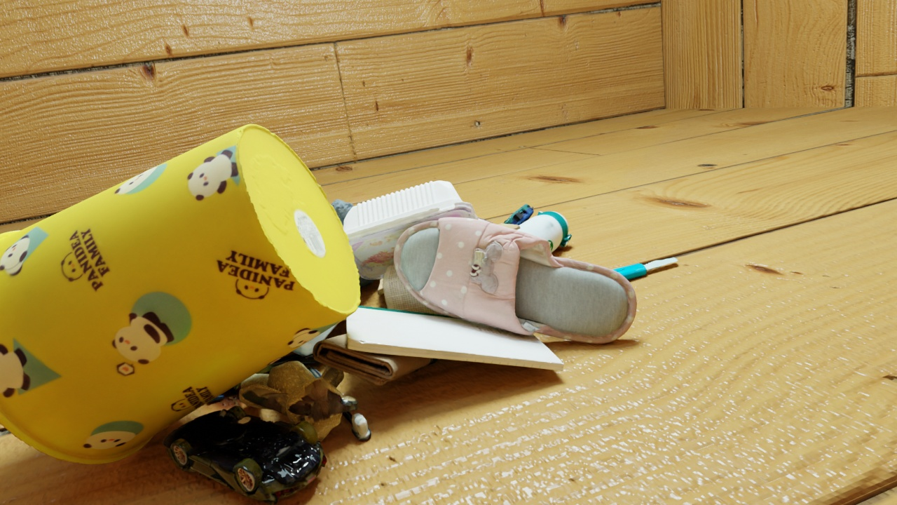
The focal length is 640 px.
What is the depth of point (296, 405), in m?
0.578
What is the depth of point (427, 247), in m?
0.924
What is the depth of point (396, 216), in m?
0.776
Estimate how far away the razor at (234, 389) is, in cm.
71.7
